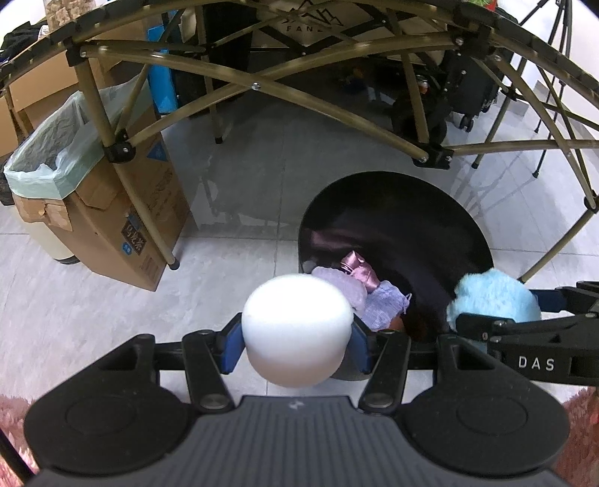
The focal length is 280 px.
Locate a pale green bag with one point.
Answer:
[57, 157]

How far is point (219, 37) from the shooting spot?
525 mm

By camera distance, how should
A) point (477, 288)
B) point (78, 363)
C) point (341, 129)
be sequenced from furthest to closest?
point (341, 129) > point (78, 363) > point (477, 288)

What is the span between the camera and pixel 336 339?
0.12 metres

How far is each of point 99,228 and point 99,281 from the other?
10.80 inches

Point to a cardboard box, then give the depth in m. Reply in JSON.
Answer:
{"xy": [111, 232], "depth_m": 0.363}

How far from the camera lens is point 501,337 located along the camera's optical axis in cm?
12.5

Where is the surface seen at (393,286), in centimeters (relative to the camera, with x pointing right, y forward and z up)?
(16.6, 46.2, -6.1)

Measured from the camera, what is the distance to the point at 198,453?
0.04 m

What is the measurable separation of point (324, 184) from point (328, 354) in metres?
0.60

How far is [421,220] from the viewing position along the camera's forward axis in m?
0.35

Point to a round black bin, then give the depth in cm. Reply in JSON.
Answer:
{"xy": [412, 221], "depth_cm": 36.6}

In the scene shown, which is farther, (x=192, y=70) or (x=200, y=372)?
(x=192, y=70)

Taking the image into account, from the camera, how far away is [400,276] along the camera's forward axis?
457 mm

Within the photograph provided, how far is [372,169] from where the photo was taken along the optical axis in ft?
2.38

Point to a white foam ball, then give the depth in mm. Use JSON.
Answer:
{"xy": [298, 330], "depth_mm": 122}

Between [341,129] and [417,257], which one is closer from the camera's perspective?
[417,257]

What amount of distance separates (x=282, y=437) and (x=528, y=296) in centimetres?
21.8

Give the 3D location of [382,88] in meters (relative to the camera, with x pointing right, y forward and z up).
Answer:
(0.361, 1.010, 0.693)

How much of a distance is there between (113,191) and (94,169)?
5.7 cm

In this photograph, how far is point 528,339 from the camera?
0.10 m
